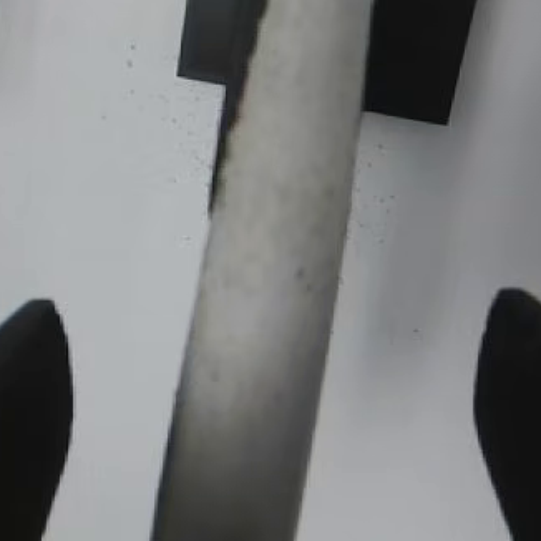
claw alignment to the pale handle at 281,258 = 0 mm right, 26 mm up
